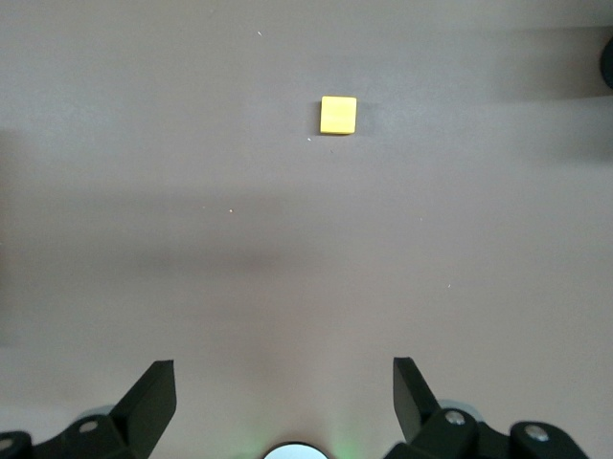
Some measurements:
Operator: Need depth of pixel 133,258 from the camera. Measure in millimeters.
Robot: Around 634 mm.
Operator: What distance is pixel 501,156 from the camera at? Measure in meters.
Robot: 0.581 m from the camera.
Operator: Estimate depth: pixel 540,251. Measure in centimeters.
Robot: 61.2 cm or so.
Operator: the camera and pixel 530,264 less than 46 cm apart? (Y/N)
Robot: N
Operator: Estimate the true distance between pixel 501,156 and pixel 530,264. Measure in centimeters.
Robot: Just about 19.0 cm.
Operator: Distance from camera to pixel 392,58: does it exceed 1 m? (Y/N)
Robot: N
